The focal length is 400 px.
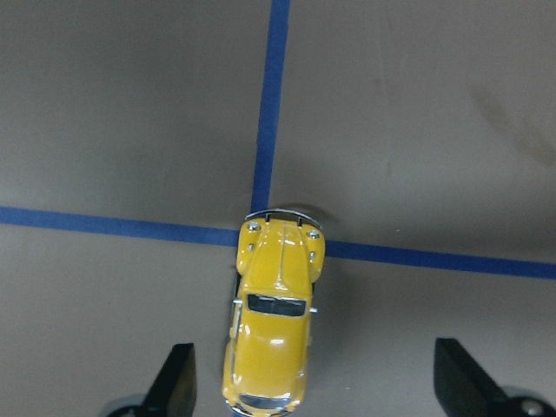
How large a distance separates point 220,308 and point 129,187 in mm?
85

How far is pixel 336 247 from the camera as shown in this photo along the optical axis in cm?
22.8

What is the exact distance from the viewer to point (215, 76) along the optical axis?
0.214 meters

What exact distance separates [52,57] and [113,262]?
11.4cm

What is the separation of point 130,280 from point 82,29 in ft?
0.448

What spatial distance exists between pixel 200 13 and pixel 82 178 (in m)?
0.109

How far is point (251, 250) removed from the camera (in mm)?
205

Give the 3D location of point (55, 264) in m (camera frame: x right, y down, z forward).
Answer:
(-0.127, 0.031, 0.227)

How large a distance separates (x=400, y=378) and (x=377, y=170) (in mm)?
125

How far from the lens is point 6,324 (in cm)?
23.1

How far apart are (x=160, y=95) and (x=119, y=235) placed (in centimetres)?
8.0

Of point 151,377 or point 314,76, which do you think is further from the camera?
point 151,377

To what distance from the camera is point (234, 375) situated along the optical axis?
0.195m

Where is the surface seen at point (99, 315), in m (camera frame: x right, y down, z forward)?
(-0.104, 0.061, 0.231)

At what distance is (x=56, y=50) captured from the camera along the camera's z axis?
0.694 ft

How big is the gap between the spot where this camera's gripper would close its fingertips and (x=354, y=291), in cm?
7.8

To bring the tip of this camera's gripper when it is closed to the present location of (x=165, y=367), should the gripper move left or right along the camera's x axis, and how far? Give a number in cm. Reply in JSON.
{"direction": "left", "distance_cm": 4.9}

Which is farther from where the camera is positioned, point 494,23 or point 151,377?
point 151,377

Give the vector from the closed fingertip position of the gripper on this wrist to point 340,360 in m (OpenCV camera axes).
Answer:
(0.023, 0.032, 0.078)

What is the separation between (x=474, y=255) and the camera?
230 mm

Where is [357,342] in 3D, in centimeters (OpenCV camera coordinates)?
(4.5, 7.8, 23.6)

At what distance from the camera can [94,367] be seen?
23.5cm

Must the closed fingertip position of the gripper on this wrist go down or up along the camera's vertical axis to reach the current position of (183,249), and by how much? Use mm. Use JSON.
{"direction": "up", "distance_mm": 35}

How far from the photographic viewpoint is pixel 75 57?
21.2cm
